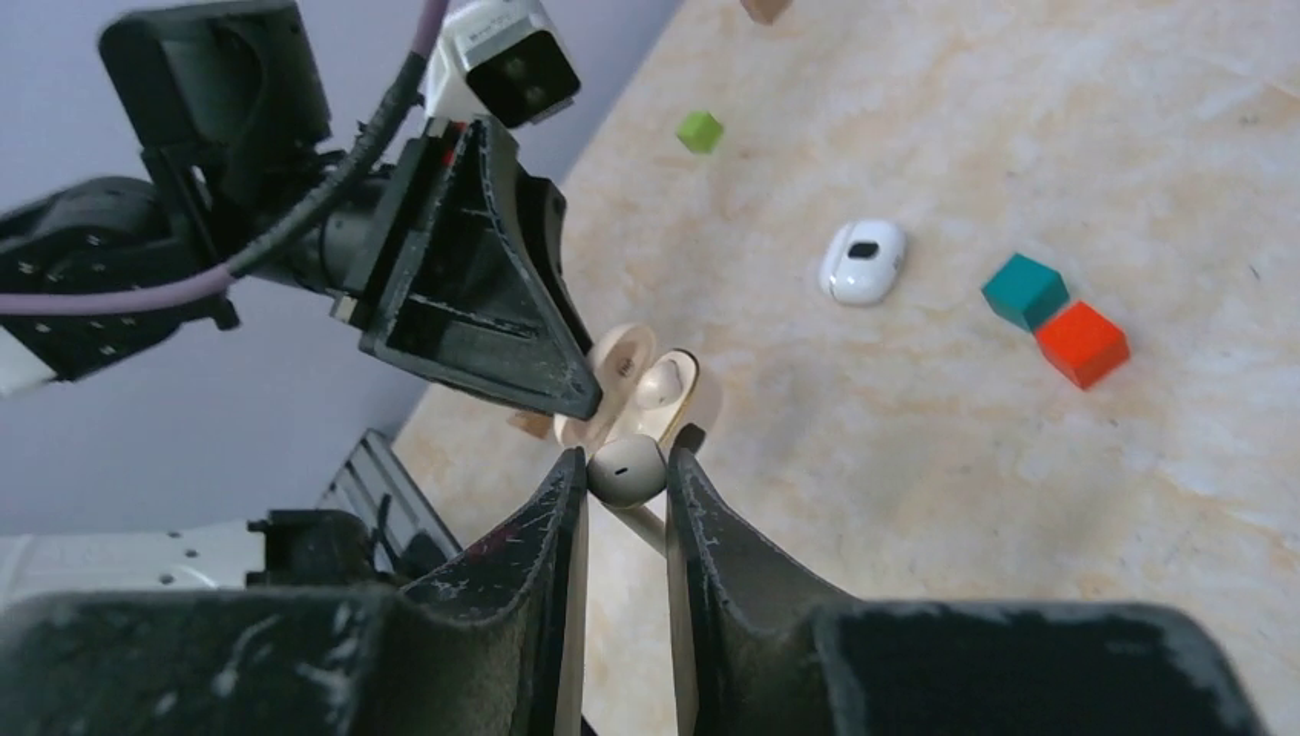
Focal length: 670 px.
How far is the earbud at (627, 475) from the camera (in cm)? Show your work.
Physical size: about 1.4 cm
Opposite edges: (614, 442), (639, 505)
Apparent size = sqrt((639 - 614)^2 + (505 - 442)^2) = 68 px
Distance = focal length * physical size / apparent size = 670 * 1.4 / 68 = 13.8 cm
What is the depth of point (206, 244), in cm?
26.9
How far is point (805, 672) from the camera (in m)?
0.034
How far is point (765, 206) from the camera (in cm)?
49.3
